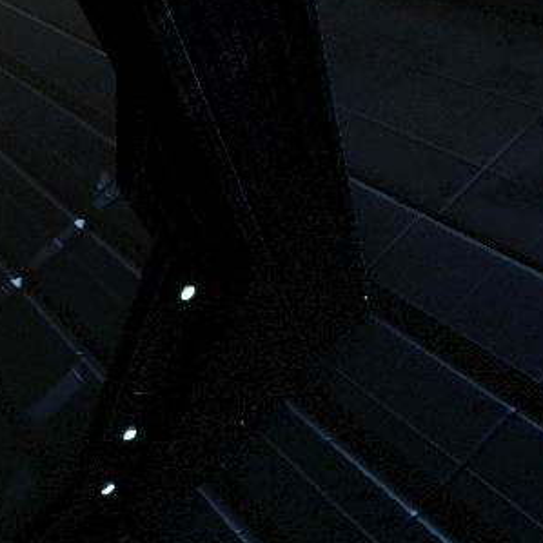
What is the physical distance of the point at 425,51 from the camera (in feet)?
21.3

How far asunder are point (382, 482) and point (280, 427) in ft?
2.65

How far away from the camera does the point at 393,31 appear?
6.81 m

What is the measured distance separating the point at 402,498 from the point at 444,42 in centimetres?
466

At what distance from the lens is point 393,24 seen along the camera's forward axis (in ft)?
22.6

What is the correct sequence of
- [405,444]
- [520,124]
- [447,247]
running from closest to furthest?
[405,444], [447,247], [520,124]

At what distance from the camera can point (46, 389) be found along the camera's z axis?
16.3ft

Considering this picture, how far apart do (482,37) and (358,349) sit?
3.66 meters

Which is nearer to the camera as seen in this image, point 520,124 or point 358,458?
point 358,458

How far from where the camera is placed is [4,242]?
6.28 meters

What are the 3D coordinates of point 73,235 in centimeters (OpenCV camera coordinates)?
(-215, -36, 614)

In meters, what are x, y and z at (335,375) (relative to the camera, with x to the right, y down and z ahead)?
(0.45, 0.81, 4.41)

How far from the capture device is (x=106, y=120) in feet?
23.2

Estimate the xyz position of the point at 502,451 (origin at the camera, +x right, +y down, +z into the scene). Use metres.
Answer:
(1.45, 1.18, 3.84)

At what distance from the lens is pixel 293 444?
4163mm

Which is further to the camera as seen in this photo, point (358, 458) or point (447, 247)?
point (447, 247)

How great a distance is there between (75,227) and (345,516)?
13.5ft

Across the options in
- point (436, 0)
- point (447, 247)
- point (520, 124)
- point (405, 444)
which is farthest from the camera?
point (436, 0)

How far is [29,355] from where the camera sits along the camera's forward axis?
5243 millimetres

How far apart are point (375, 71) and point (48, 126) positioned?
3891 millimetres

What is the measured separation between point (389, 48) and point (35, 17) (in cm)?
606

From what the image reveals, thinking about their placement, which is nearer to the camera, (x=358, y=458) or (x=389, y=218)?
(x=358, y=458)

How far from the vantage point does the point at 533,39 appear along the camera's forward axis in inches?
244
